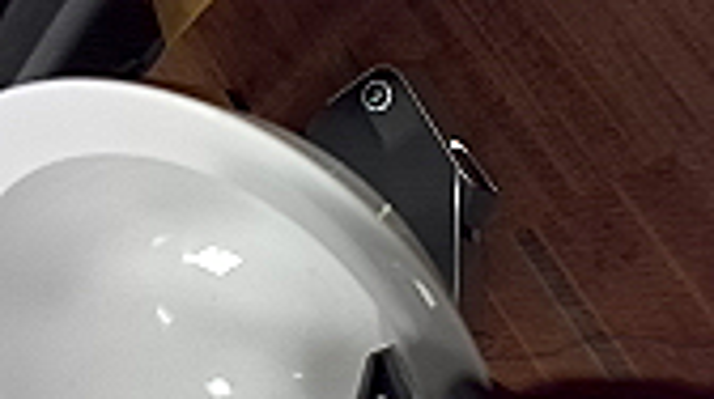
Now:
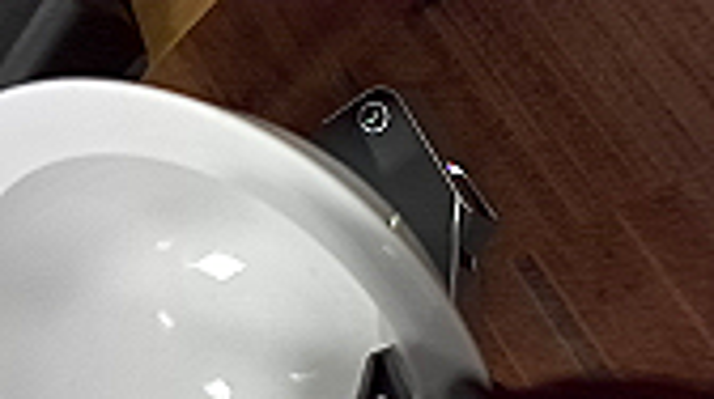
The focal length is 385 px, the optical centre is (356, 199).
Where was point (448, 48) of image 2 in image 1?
[449, 26]
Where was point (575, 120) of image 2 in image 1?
[575, 95]
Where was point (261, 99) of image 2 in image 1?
[265, 81]
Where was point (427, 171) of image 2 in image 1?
[429, 146]
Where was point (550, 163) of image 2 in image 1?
[550, 138]
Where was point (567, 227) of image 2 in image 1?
[566, 200]
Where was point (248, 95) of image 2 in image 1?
[252, 79]
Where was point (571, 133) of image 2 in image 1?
[571, 108]
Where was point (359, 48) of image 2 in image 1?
[361, 28]
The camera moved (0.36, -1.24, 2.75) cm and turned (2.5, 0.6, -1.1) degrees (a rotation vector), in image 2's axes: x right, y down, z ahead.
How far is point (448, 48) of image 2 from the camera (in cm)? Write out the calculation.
Match in image 1: (449, 26)
Lens distortion: small
Without the rotation = (449, 26) rotated by (-2.5, -0.6, 1.1) degrees = (446, 48)
Shift in x = 446 − 448 = -2 px, too small to triangulate
Depth ≈ 87.3 cm
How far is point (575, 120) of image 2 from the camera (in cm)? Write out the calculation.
Match in image 1: (575, 95)
Lens distortion: small
Without the rotation = (575, 95) rotated by (-2.5, -0.6, 1.1) degrees = (569, 117)
Shift in x = 569 − 575 = -6 px, too small to triangulate
Depth ≈ 79.6 cm
